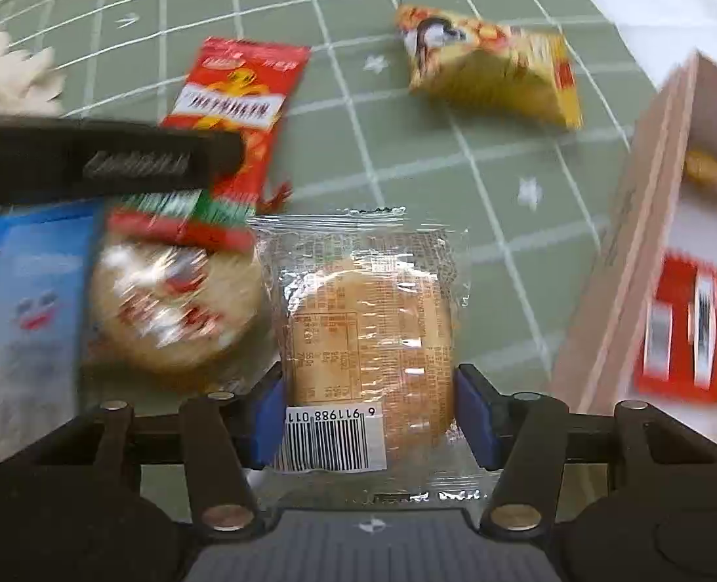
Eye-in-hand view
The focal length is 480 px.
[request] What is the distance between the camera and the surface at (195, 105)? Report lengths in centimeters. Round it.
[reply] 22 cm.
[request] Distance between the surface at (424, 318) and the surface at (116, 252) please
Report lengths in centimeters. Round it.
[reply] 13 cm.
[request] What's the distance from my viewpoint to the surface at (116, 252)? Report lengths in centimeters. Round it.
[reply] 18 cm.
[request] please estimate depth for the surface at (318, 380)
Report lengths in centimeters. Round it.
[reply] 13 cm.
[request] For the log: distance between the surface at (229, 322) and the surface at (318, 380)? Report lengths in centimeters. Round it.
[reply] 7 cm.
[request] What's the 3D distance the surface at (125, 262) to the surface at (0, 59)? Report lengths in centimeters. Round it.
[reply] 24 cm.
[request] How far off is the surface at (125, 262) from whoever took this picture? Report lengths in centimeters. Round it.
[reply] 18 cm.
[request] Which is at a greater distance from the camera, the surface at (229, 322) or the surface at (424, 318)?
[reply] The surface at (229, 322).
